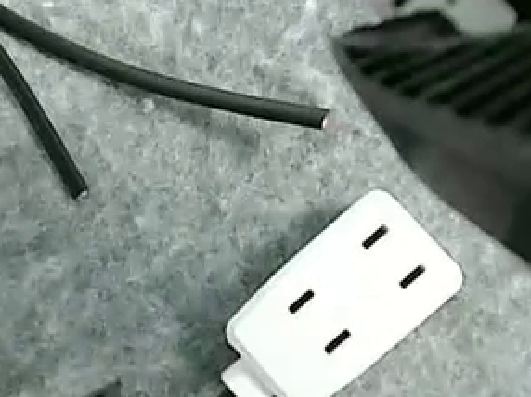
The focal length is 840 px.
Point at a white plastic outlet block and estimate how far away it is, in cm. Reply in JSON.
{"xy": [344, 301], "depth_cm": 18.4}
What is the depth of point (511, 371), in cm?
19.5
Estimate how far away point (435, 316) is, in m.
0.20
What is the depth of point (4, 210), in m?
0.22
